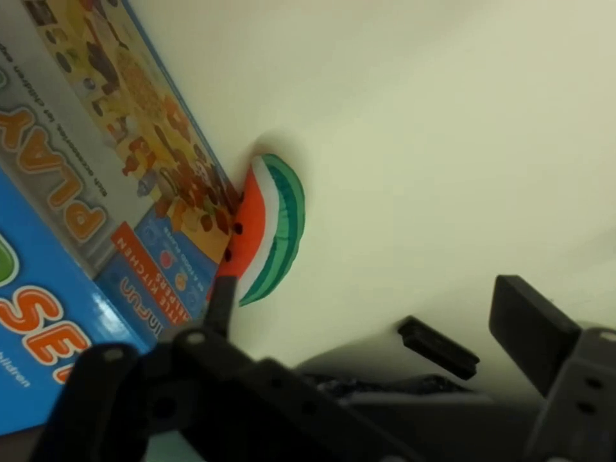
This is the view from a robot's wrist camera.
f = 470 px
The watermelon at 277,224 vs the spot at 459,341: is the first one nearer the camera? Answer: Yes.
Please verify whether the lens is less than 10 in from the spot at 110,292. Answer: Yes.
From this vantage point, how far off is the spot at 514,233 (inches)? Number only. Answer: 13.5
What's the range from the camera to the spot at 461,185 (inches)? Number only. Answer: 12.8
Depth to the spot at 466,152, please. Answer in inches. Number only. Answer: 12.3
